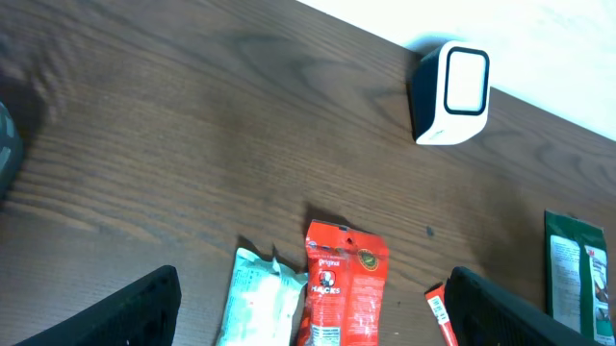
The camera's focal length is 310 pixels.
Aim at the orange-and-white packet at pixel <435, 296> image vertical direction: down
the larger red snack packet at pixel <347, 251> L-R distance from jaws (m; count left as positive): -0.043
the green packet at pixel <266, 283> distance (gripper tips) (m): 0.240
the orange-and-white packet at pixel <435, 296> left/right from fingers (m; count left as positive): -0.166
the larger red snack packet at pixel <347, 251> offset from the gripper tips along pointing direction (m): 0.208
